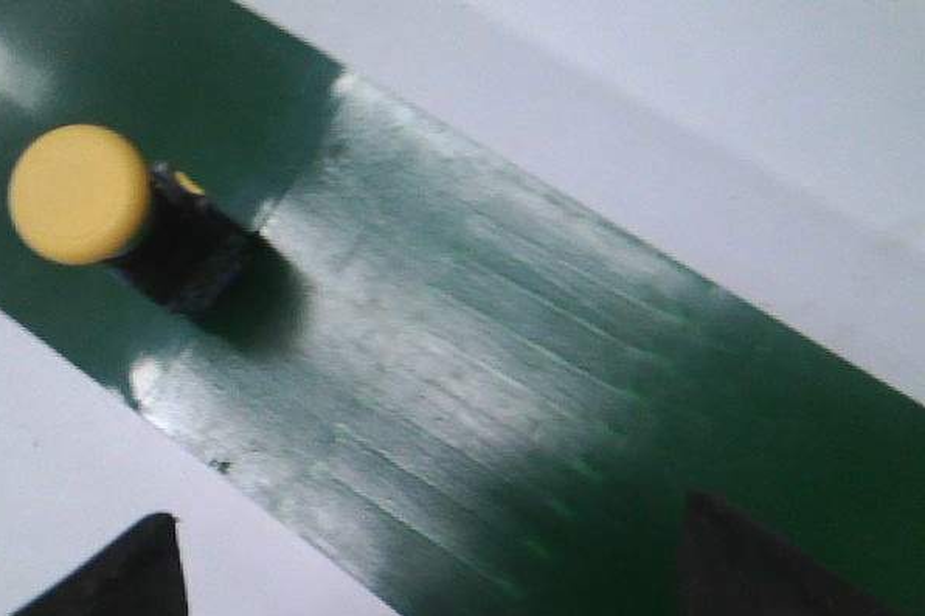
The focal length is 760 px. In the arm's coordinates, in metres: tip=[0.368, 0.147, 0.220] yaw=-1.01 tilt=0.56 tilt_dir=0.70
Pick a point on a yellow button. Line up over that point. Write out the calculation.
Yellow button: pixel (78, 190)
Going straight down, the gripper lands at: (477, 532)
Error right in the image ~ -0.083 m
Error up in the image ~ 0.080 m
Image right, in the arm's axes = (cos(yaw), sin(yaw)) = (cos(-1.01), sin(-1.01)) = (0.532, -0.847)
Image up, in the arm's axes = (-sin(yaw), cos(yaw)) = (0.847, 0.532)
Move = error right * image right + error up * image up = -0.083 * (0.532, -0.847) + 0.080 * (0.847, 0.532) = (0.024, 0.113) m
Goal = tip + move = (0.368, 0.147) + (0.024, 0.113) = (0.392, 0.260) m
Distance to move = sqrt(0.024**2 + 0.113**2) = 0.116 m
Lined up already (within 0.02 m)? 0.116 >= 0.02, so no
